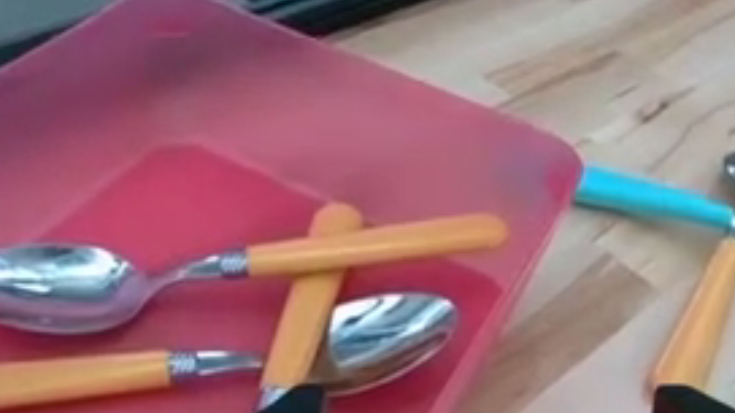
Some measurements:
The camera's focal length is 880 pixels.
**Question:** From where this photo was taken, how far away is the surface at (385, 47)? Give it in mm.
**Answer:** Approx. 468 mm.

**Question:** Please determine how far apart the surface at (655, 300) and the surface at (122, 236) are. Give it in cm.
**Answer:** Approx. 21.2 cm.

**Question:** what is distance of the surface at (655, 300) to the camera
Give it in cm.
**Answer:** Approx. 34.8 cm.

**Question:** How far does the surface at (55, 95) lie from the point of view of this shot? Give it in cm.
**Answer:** Approx. 33.2 cm.

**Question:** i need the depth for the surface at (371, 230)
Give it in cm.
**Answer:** Approx. 31.8 cm.

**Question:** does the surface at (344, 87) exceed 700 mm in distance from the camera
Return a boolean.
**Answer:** False

